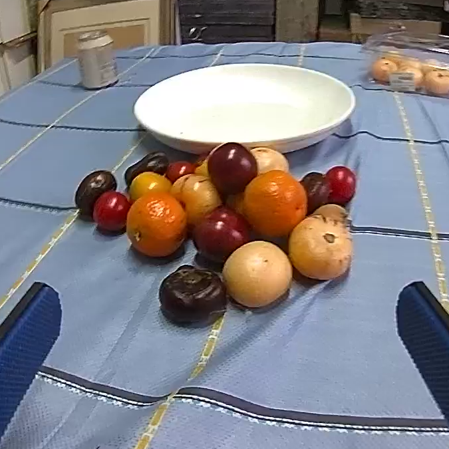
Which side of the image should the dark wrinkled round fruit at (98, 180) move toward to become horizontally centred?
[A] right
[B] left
A
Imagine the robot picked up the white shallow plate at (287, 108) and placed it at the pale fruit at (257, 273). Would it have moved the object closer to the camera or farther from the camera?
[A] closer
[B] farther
A
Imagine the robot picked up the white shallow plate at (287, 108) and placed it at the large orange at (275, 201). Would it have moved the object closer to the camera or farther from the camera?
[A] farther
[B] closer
B
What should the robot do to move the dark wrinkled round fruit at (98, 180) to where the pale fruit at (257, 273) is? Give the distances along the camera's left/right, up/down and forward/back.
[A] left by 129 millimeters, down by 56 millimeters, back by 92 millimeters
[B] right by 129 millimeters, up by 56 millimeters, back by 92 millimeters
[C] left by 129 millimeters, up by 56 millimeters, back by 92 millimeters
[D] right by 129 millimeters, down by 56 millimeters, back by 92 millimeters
D
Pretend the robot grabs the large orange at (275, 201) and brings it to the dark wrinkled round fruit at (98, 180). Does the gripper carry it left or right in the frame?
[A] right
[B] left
B
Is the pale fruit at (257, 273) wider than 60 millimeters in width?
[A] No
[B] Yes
A
